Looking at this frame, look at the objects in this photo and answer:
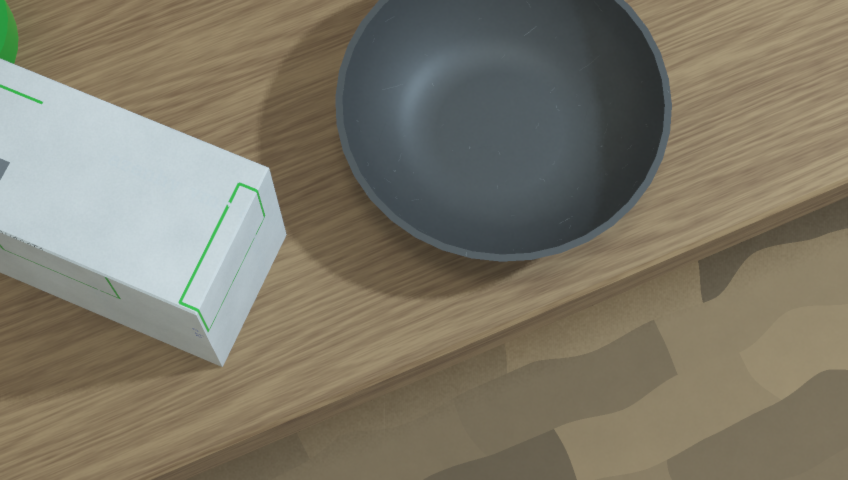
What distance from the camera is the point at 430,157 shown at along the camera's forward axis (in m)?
0.696

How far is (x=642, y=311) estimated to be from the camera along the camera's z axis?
144.5 centimetres

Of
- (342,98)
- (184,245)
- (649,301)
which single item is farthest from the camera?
(649,301)

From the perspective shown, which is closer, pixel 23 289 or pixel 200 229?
pixel 200 229

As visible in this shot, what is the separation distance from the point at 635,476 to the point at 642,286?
0.174 metres

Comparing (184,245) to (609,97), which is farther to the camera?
(609,97)

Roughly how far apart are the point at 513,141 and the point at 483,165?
0.017m

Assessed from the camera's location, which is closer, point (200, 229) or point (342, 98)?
point (200, 229)

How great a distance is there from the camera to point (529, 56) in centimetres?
71.1

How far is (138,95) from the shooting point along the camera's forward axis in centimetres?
71.0

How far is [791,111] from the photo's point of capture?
2.319 ft

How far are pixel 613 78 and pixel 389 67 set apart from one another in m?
0.098

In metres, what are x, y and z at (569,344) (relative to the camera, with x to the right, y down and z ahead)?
(0.131, 0.094, 1.436)

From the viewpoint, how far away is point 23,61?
715 mm

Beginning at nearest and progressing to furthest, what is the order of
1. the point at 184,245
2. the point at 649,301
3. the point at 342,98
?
the point at 184,245
the point at 342,98
the point at 649,301

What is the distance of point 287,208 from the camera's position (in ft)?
2.273

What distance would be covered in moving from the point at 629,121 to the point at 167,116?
203mm

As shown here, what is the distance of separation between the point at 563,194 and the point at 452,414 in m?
0.748

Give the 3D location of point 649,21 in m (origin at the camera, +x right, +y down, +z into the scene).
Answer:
(0.102, -0.099, 0.721)

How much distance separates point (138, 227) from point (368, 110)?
0.421 feet

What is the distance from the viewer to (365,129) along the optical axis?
2.238 feet

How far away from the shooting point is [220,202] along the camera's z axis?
60.7cm

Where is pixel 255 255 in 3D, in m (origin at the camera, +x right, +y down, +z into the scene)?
(-0.068, 0.006, 0.648)
